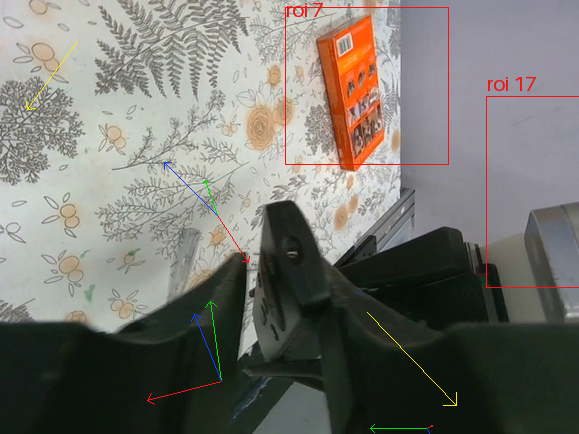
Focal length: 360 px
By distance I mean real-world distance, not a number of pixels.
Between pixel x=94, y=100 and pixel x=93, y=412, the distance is 24.0 centimeters.
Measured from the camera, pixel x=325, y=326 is 10.9 centimeters away.
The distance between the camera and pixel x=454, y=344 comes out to 3.7 centimeters.
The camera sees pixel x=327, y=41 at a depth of 39.9 centimeters.
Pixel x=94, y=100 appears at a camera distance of 23.1 centimeters.
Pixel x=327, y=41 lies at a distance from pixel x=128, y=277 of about 32.5 centimeters.
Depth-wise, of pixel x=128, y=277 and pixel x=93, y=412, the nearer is pixel x=93, y=412.
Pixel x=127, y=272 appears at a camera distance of 27.2 centimeters.
